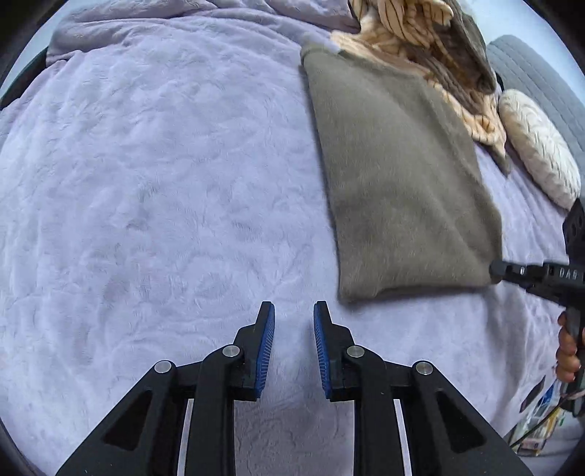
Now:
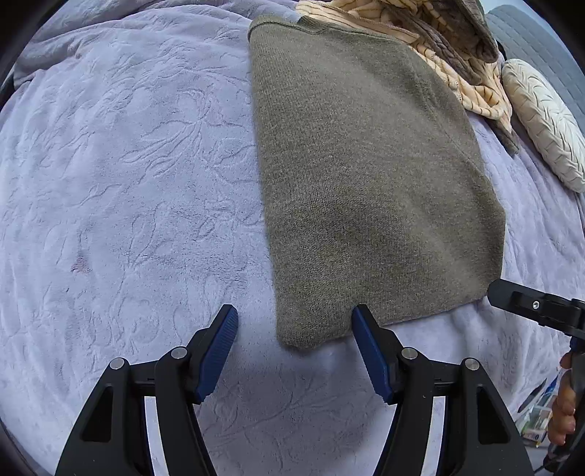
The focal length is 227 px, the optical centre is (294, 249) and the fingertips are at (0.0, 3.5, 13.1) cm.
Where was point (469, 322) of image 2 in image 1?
[478, 305]
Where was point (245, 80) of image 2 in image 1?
[300, 94]
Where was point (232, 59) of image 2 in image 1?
[287, 75]
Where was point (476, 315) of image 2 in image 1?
[483, 300]
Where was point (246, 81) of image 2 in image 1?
[301, 95]
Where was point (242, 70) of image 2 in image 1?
[297, 85]
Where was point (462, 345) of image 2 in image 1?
[474, 323]
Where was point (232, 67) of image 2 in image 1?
[288, 81]
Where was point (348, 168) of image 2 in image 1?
[387, 167]
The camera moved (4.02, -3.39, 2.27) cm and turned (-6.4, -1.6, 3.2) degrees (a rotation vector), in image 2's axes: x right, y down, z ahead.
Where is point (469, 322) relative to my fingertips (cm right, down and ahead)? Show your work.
Same point in image 1: (478, 305)
Lens distortion: too large to triangulate
Depth ≈ 14.3 cm
Right of the camera ≈ 15.0 cm
Down from the camera ≈ 6.2 cm
From the fingertips = (right, down, depth) − fingertips = (15.0, 6.2, 14.3) − (0.0, 3.5, 13.1) = (15.0, 2.7, 1.2) cm
Would closing now pinch that exact spot? no
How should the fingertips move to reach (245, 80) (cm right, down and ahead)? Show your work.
Same point in image 1: (300, 94)
Lens distortion: too large to triangulate
Depth ≈ 13.8 cm
Right of the camera ≈ -3.8 cm
Down from the camera ≈ -13.2 cm
From the fingertips = (right, down, depth) − fingertips = (-3.8, -13.2, 13.8) − (0.0, 3.5, 13.1) = (-3.8, -16.7, 0.7) cm
Would closing now pinch that exact spot? no
